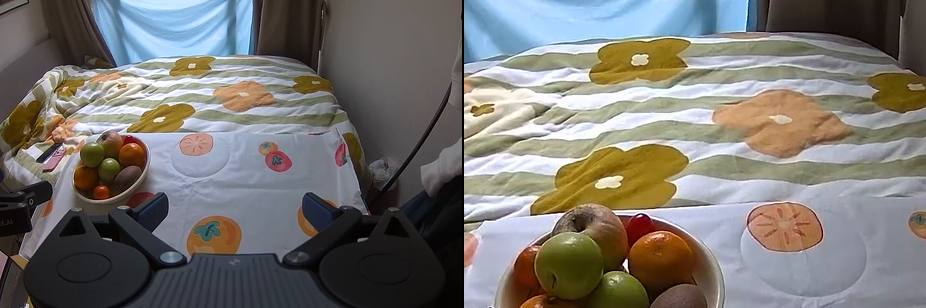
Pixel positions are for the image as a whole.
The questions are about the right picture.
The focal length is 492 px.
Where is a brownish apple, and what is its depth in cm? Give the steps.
Pixel: (594, 226)
Endpoints: (564, 214), (628, 251)
Size in pixels = √((628 - 564)² + (251 - 214)²) = 74 px
Actual size ≈ 6.8 cm
Depth = focal length × actual size / size in pixels = 492 × 6.8 / 74 = 45.2 cm
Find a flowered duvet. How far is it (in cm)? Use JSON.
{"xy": [656, 128], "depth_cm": 102.6}
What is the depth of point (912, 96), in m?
1.06
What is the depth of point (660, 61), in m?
1.27
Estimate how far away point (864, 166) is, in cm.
89.2
